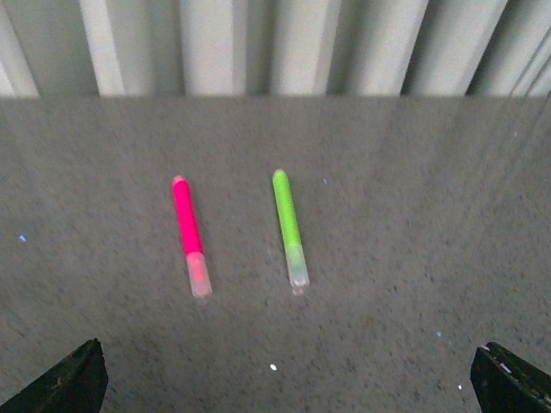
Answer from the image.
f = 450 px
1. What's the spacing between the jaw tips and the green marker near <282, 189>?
approx. 33.0 centimeters
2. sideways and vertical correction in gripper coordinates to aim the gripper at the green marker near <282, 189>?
right by 2.6 centimeters and down by 8.8 centimeters
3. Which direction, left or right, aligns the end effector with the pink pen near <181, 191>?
left
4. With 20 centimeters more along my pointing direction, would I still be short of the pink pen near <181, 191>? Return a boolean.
true
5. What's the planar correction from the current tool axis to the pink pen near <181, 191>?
left by 6.6 centimeters and down by 8.7 centimeters
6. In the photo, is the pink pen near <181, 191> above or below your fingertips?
above
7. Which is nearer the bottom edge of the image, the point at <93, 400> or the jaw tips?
the point at <93, 400>
